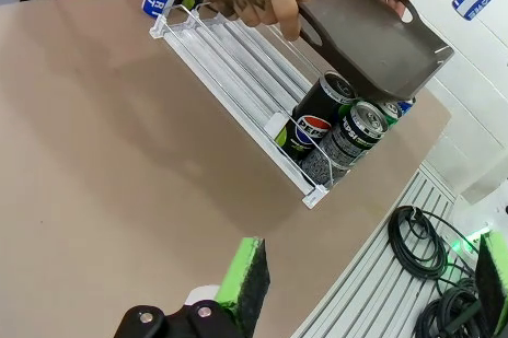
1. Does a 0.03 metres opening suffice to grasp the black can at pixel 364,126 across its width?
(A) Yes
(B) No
B
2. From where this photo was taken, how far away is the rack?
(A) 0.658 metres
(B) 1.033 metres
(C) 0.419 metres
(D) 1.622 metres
A
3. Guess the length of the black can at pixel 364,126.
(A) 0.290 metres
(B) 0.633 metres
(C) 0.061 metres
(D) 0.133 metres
D
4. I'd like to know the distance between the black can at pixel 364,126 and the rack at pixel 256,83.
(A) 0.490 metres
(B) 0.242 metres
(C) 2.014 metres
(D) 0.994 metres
B
